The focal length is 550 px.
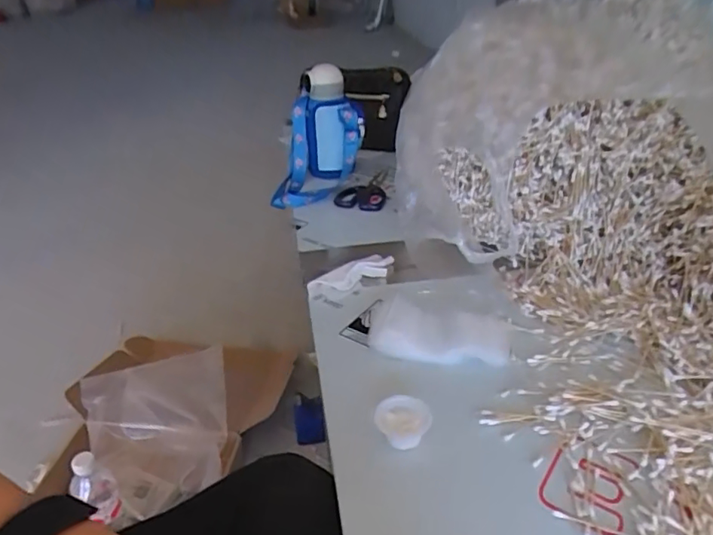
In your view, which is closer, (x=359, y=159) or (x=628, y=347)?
(x=628, y=347)

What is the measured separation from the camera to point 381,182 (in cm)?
103.9

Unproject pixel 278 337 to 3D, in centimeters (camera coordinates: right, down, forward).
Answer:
(-19.1, 17.1, 134.3)

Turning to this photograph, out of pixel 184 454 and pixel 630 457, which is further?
pixel 184 454

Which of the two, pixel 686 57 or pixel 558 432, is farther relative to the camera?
pixel 686 57

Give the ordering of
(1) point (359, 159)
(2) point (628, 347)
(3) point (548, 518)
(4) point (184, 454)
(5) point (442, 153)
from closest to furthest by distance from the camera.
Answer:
(3) point (548, 518), (2) point (628, 347), (5) point (442, 153), (4) point (184, 454), (1) point (359, 159)

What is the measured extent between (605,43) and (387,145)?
1.769 ft

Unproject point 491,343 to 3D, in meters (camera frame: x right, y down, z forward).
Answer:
(0.157, 0.089, 0.638)

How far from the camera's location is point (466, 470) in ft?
1.66

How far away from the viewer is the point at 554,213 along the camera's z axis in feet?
2.40

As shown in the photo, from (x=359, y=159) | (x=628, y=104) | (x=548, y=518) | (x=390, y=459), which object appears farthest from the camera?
(x=359, y=159)

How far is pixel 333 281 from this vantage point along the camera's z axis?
755 millimetres

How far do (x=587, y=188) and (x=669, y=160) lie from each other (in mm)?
112

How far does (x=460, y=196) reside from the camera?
2.539 ft

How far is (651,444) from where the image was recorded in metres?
0.51

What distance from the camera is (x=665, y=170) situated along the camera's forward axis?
725mm

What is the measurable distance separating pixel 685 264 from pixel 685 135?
0.18 metres

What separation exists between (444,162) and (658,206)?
0.29 m

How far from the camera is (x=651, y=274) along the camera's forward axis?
2.330ft

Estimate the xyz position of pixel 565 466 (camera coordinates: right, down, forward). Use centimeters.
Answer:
(19.1, 18.2, 50.0)

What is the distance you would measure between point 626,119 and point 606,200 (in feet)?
0.35

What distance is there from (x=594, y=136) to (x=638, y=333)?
0.873 ft

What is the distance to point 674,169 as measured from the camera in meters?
0.72
